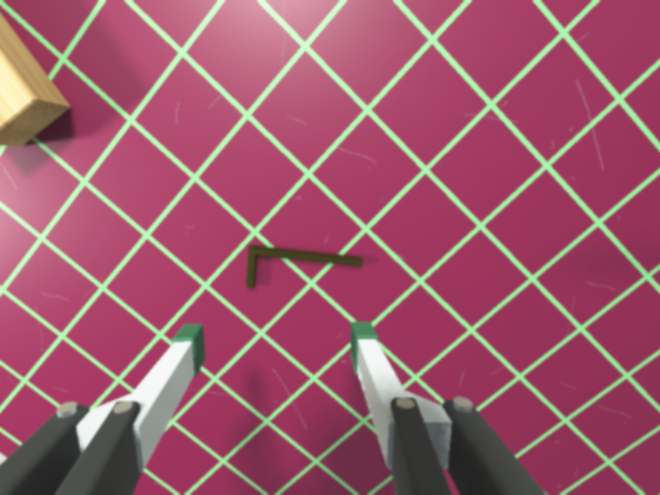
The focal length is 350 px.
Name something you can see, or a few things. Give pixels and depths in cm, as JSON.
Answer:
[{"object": "hex key", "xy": [293, 256], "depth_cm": 23.5}]

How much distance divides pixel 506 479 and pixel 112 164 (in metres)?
0.25

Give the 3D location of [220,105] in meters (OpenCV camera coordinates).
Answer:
(-0.070, -0.090, 0.215)

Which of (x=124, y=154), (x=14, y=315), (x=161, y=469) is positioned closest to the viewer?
(x=124, y=154)

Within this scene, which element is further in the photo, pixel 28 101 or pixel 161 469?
pixel 161 469

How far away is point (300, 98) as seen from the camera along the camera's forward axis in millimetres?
218

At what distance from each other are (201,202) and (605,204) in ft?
0.86

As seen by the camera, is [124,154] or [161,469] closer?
[124,154]

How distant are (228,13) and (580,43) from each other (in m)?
0.21

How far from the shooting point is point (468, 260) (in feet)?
0.82

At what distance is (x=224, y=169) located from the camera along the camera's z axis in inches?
8.85

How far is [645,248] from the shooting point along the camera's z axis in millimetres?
255

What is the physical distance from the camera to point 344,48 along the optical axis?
0.699ft

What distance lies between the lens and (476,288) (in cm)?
25.5

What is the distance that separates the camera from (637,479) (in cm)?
30.1

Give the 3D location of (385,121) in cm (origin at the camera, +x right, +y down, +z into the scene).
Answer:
(3.3, -7.9, 22.5)

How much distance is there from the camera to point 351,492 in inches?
11.47

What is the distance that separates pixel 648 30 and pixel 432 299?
0.20 metres
